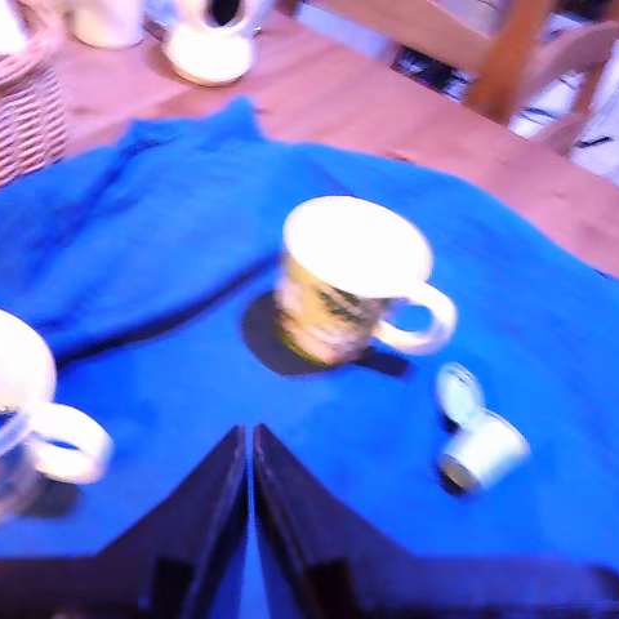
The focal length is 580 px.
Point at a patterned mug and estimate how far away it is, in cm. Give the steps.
Pixel: (356, 261)
Edge pixels: (353, 197), (369, 339)
Span in pixels = √((369 - 353)² + (339 - 197)²) = 143 px
Physical span ≈ 9.0 cm
Depth = focal length · physical span / span in pixels = 580 · 9.0 / 143 = 36.5 cm
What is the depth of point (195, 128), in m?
0.488
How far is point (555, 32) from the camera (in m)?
0.685
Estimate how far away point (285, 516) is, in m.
0.087
